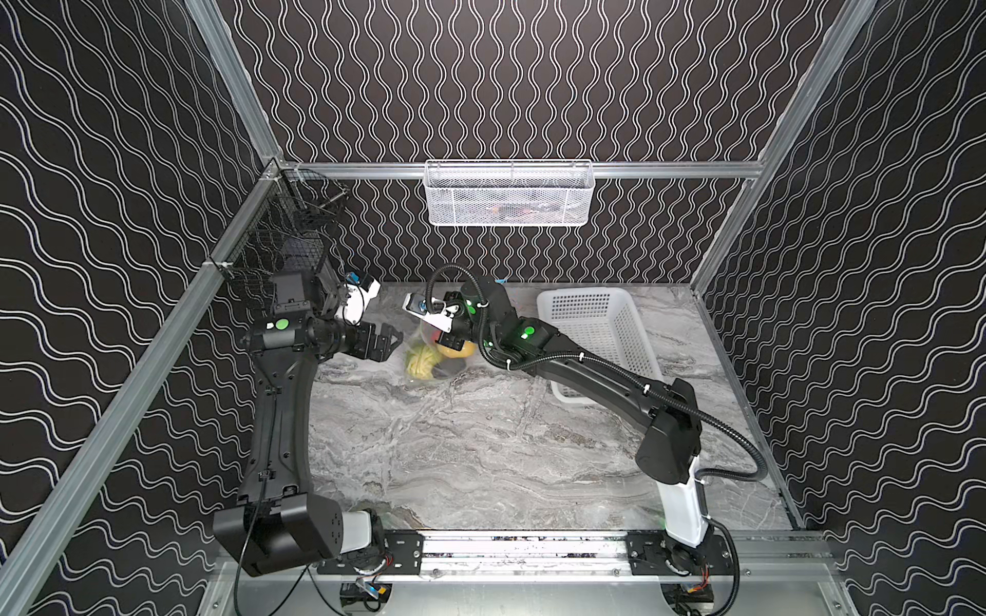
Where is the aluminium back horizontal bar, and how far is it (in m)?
(287, 169), 0.927 m
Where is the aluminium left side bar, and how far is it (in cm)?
(193, 295), 66.6 cm
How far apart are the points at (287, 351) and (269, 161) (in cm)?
64.4
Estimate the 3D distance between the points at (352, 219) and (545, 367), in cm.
80.4
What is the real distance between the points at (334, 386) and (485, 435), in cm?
42.0
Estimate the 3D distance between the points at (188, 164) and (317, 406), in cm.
58.0
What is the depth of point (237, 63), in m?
0.774
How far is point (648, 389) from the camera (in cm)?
50.2
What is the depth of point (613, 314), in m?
1.117
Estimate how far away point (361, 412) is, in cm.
95.6
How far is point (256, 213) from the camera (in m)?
0.820
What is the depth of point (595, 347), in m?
1.075
